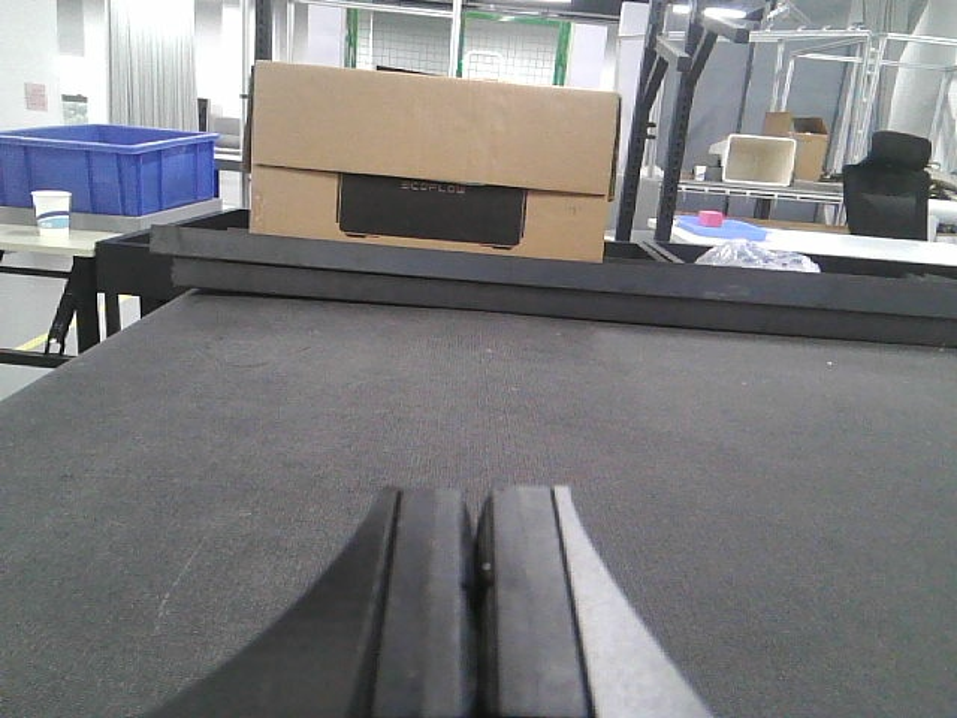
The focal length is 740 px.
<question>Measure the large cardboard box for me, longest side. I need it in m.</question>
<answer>About 0.5 metres</answer>
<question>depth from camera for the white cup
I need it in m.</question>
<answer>About 1.4 metres</answer>
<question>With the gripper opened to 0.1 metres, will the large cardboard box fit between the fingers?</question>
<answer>No</answer>
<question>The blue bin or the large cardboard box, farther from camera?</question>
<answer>The blue bin</answer>
